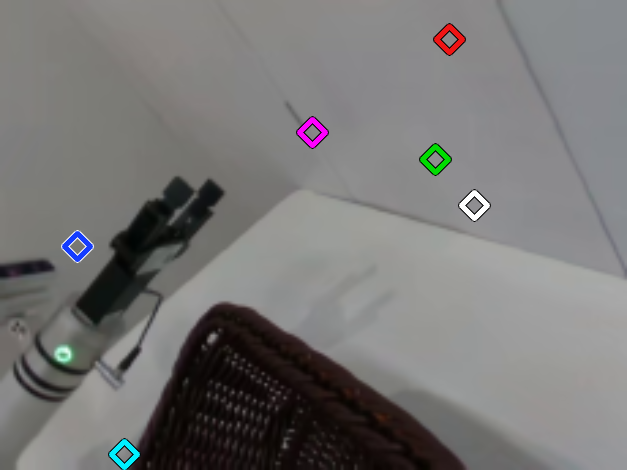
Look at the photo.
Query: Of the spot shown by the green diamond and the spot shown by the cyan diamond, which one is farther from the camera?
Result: the spot shown by the cyan diamond
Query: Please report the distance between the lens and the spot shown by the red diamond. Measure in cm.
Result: 38.0 cm
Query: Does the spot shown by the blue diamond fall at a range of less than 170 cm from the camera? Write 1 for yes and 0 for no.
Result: 1
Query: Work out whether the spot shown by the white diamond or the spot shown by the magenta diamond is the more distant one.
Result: the spot shown by the magenta diamond
